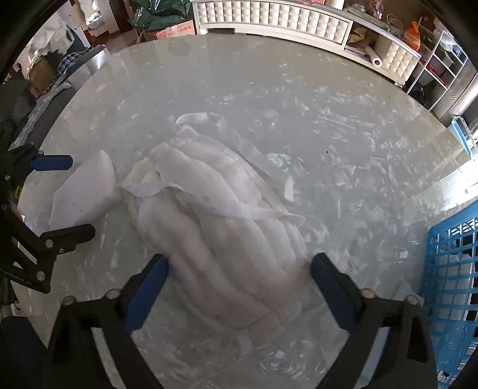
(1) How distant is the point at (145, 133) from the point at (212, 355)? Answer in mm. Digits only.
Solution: 155
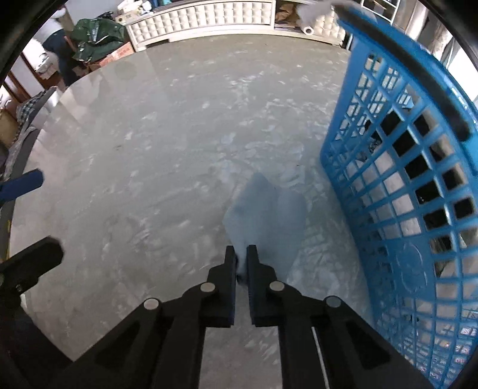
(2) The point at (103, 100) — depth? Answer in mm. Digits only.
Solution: 198
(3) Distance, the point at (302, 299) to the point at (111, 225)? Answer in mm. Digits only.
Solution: 167
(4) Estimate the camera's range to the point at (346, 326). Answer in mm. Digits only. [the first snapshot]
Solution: 50
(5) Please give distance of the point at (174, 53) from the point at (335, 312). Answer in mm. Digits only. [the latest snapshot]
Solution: 381
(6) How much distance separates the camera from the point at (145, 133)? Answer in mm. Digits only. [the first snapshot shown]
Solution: 118
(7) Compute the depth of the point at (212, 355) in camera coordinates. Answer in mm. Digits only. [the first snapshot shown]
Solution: 76
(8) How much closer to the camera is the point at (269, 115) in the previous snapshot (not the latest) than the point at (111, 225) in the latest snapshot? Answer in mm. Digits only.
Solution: 23
